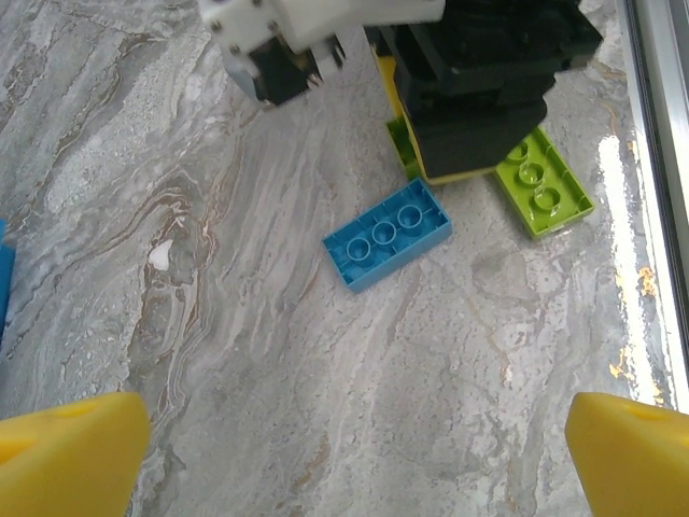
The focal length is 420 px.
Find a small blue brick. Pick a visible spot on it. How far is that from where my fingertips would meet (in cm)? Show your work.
Where the fingertips would meet: pixel (355, 418), depth ≈ 9.3 cm
Small blue brick: pixel (410, 223), depth ≈ 22.8 cm
Forward = object depth - fingertip depth = 22.8 - 9.3 = 13.5 cm
Right of the fingertips ≈ 3.2 cm
Down from the fingertips ≈ -5.4 cm
Straight-line distance = √(forward² + right² + down²) = √(13.5² + 3.2² + (-5.4)²) = 14.9 cm
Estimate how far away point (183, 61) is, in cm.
33.2
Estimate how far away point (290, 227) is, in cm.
26.6
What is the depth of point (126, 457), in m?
0.086
